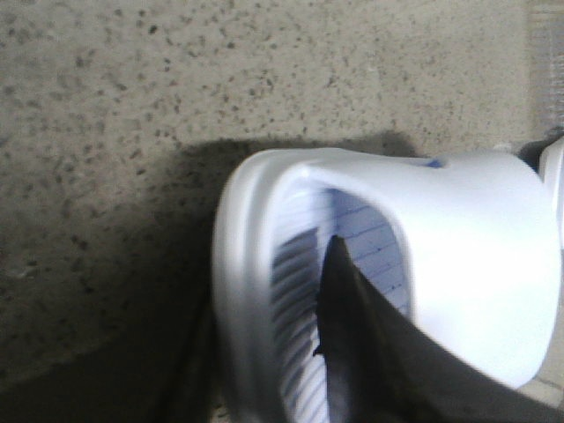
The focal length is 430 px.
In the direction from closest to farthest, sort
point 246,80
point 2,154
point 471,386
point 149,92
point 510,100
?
1. point 471,386
2. point 2,154
3. point 149,92
4. point 246,80
5. point 510,100

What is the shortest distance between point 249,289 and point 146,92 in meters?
0.06

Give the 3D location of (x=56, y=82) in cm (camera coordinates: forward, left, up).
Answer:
(10.0, 5.2, 2.5)

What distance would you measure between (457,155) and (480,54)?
0.454ft

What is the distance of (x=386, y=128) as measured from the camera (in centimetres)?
19.8

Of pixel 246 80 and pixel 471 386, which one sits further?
pixel 246 80

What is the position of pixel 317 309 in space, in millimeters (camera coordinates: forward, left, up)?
(117, -9, -32)

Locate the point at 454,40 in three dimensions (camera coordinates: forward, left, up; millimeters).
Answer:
(249, -98, 87)

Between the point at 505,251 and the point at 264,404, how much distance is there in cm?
9.6

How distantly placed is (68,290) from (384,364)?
0.240 ft

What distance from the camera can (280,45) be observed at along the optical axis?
0.15 metres

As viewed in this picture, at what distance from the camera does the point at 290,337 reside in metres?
0.12

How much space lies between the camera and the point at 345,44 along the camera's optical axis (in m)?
0.18

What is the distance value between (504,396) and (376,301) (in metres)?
0.03

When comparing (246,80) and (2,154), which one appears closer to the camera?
(2,154)

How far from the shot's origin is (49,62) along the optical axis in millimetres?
99

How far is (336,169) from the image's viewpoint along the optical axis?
13.0 cm

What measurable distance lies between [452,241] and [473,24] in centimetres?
18.9

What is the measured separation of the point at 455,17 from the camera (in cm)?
25.1

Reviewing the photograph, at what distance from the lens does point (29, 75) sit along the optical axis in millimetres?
96

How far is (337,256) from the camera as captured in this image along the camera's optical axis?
10.7cm

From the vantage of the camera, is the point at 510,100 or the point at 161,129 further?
the point at 510,100

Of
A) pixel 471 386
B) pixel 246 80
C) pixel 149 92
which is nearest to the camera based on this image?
pixel 471 386
